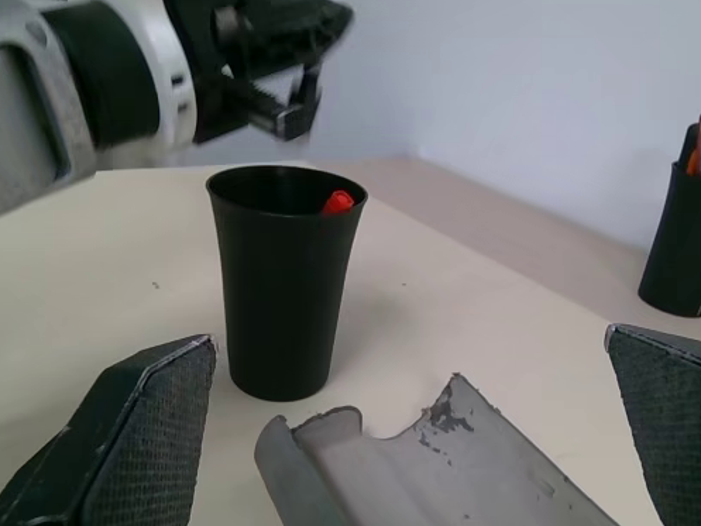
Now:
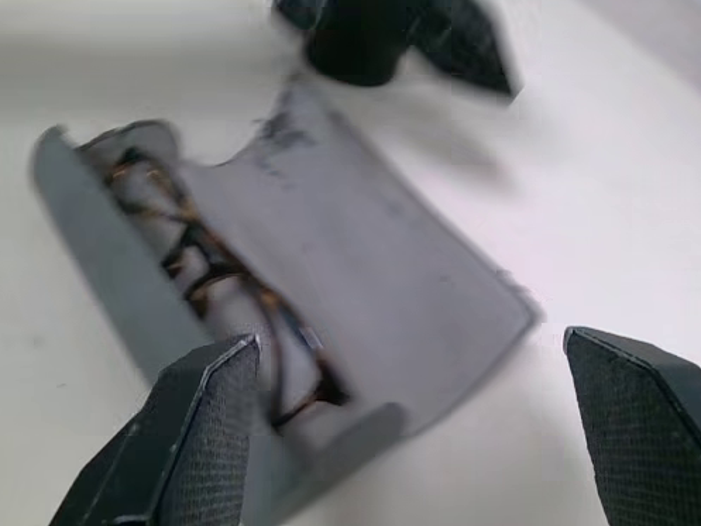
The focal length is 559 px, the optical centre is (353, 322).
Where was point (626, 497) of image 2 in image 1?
on the gripper
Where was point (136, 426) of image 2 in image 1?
on the gripper
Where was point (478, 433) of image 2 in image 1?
out of view
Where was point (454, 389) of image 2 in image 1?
out of view
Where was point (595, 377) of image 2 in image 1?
on the gripper
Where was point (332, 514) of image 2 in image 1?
out of view
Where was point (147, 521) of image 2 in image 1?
on the gripper
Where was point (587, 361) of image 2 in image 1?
on the gripper
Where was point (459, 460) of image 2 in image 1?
out of view
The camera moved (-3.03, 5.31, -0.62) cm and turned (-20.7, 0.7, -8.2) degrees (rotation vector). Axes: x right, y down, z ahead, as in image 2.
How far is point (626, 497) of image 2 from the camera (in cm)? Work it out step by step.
In image 1: it moves with the camera, so can't triangulate
Depth by eye ~ 7.9 cm
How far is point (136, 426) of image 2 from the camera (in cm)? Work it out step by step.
In image 1: it moves with the camera, so can't triangulate
Depth by eye ~ 6.8 cm
